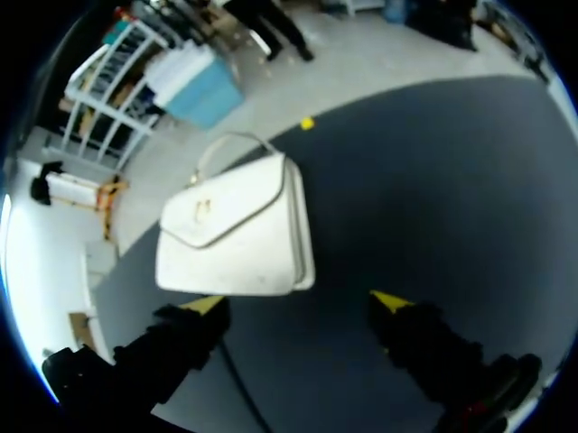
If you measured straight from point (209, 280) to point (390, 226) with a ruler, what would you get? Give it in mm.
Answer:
186 millimeters
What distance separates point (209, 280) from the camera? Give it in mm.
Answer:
168 millimeters
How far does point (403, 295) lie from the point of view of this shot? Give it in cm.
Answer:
16.1 centimeters
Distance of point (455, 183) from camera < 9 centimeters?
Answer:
no
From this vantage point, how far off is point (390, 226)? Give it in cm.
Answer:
17.8 centimeters
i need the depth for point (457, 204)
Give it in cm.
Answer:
15.3 centimeters
